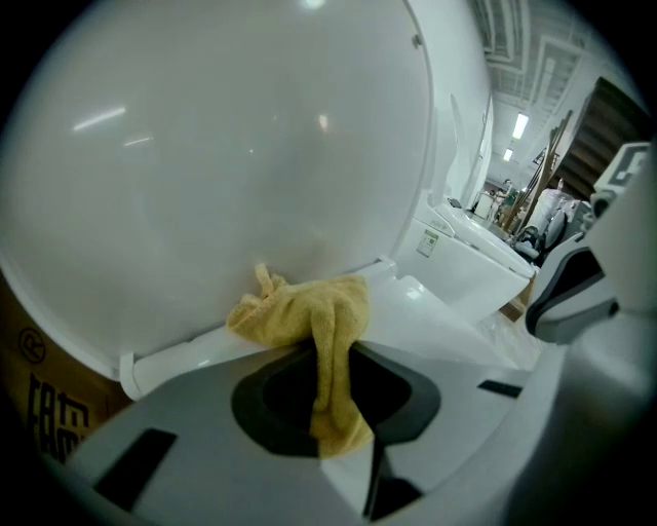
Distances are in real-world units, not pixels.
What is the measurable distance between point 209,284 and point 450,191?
3.302ft

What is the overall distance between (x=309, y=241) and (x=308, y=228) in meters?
0.011

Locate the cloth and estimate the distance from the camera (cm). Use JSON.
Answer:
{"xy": [307, 314], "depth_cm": 9.3}

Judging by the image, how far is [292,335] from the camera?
94mm

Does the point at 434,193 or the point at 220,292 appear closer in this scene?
the point at 220,292

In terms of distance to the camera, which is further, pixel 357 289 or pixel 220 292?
pixel 357 289

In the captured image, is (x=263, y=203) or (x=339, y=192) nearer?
(x=263, y=203)

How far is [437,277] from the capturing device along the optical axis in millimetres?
566

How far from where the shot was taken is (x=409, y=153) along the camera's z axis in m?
0.129

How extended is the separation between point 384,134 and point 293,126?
0.080 metres

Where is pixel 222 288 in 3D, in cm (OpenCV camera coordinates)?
(-6.7, 1.5, 8.5)

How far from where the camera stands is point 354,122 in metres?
0.082

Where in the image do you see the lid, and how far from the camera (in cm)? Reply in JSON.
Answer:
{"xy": [204, 154], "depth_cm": 4.8}

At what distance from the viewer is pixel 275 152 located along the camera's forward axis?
67 millimetres

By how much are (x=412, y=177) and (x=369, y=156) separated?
0.081 meters

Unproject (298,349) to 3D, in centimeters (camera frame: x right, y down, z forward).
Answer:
(-1.8, 5.0, 8.2)

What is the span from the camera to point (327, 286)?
0.115 meters

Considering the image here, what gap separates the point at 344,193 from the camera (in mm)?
109

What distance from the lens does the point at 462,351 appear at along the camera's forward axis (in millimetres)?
131
